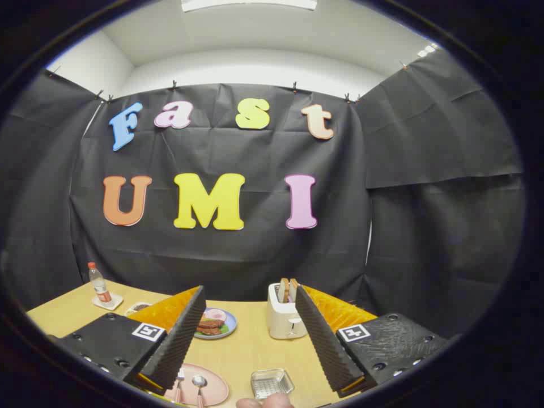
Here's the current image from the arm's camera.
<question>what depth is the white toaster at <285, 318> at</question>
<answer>0.400 m</answer>
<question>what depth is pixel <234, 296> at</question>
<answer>0.785 m</answer>
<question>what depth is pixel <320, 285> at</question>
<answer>0.851 m</answer>
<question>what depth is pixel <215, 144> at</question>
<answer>0.854 m</answer>
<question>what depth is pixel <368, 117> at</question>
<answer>0.868 m</answer>
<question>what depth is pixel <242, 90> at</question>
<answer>0.909 m</answer>
